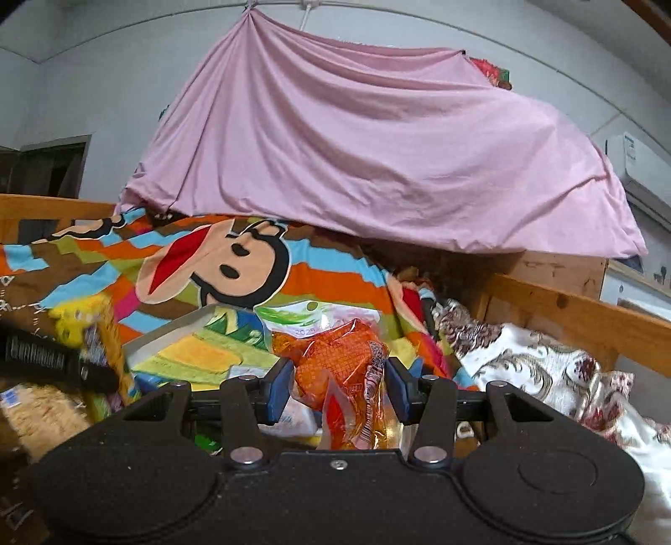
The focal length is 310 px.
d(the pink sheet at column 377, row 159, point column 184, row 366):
61.9 cm
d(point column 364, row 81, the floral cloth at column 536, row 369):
84.5 cm
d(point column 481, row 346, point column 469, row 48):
127.4 cm
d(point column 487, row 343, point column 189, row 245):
60.1 cm
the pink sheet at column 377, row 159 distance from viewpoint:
71.6 cm
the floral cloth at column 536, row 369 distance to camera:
33.8 cm
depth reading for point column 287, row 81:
84.8 cm
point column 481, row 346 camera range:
45.9 cm
